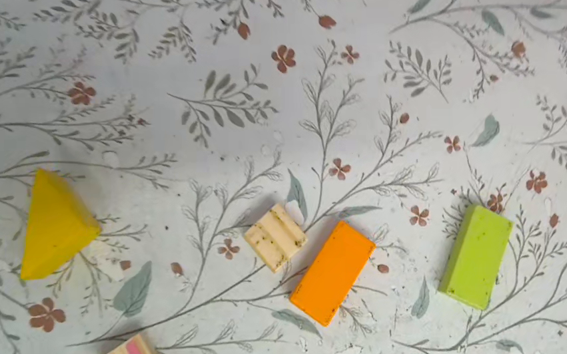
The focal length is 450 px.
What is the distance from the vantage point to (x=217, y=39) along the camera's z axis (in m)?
0.314

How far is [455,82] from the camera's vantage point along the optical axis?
1.028 feet

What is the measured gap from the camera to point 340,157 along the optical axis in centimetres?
30.4

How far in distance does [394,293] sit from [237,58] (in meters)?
0.181

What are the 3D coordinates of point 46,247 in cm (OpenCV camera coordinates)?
(-12.4, 3.7, 26.3)

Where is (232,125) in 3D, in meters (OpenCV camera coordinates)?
(-0.031, -0.031, 0.305)

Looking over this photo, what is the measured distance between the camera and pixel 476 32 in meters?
0.319

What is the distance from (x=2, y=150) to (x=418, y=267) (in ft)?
0.872

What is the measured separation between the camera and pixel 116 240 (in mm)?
293

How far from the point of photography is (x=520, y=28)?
32.1 cm

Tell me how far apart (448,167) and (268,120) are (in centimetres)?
12.8

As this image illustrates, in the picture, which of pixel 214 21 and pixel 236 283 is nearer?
pixel 236 283

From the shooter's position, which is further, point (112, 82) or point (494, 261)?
point (112, 82)

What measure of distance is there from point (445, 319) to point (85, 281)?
22.8 centimetres

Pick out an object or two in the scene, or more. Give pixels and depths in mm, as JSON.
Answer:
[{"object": "yellow wedge", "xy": [54, 225], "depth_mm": 265}, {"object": "grooved tan block", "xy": [276, 237], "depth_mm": 281}]

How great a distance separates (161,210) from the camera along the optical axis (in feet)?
0.972

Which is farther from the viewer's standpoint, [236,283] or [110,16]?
[110,16]

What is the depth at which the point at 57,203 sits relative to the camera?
26.6 centimetres
